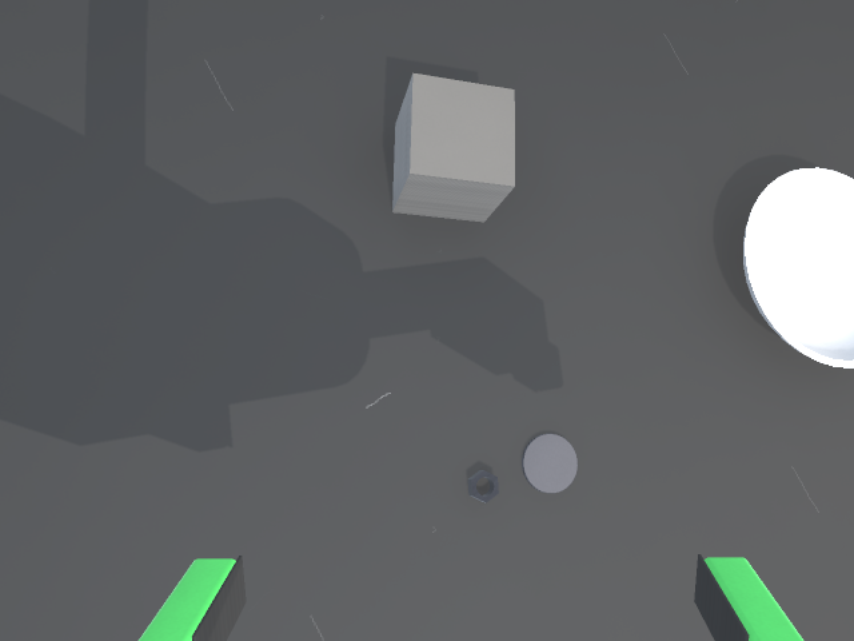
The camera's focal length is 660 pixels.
How far left or right should I steer the arm to line up with the coin at (x=549, y=464)?
A. 1in right
B. 1in left
=> A.
Exercise: find the lateral displacement from the fingertips to the bowl at (x=829, y=267).
A. 6in right
B. 6in left
=> A.
Work out how far the bowl at (x=829, y=267) is from the camera's viewpoint.
A. 6in
B. 11in
=> B.
How far in front of the tool tip does the block at (x=454, y=148) sit along the gripper's axis, ignoring sideways offset?
A. 2in
B. 3in
C. 1in
=> B.
How far laterally do the gripper fingers have to travel to be aligned with point (x=114, y=72)?
A. 5in left
B. 5in right
=> A.
How far off is the coin at (x=549, y=464) from whoever took this picture?
A. 10in
B. 6in
C. 3in
=> A.
